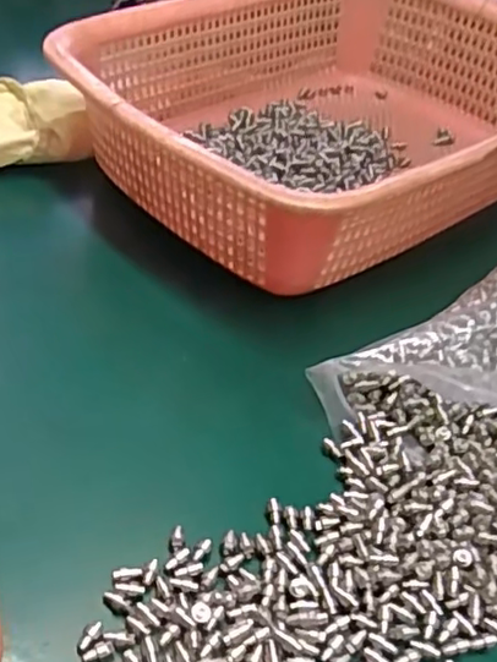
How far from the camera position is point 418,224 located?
391 millimetres

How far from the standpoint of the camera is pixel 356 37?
1.868 ft

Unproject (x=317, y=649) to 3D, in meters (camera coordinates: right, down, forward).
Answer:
(0.022, 0.102, 0.224)

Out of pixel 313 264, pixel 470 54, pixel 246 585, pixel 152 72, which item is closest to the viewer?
pixel 246 585

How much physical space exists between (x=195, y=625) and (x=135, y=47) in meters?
0.348

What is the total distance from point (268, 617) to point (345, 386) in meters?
0.118

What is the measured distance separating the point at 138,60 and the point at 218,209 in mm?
151

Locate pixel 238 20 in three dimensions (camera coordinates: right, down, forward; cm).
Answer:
(-0.9, -19.6, 49.1)

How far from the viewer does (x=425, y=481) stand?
27.6 cm

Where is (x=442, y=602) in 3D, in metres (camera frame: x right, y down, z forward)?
(0.066, 0.094, 0.246)

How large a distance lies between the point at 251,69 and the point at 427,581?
1.263 ft

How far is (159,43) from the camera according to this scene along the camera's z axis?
0.454m

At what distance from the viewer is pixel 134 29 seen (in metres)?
0.443

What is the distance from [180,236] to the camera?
38.8cm

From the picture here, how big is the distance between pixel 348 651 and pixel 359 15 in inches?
18.56

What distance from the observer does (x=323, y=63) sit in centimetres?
56.7

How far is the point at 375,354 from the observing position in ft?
1.045

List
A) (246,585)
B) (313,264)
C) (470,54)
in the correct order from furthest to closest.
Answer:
(470,54), (313,264), (246,585)

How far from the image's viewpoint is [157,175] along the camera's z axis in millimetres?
374

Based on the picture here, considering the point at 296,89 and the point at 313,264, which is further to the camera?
the point at 296,89

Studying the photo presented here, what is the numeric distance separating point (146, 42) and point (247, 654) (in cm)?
36.0

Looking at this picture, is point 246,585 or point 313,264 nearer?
point 246,585
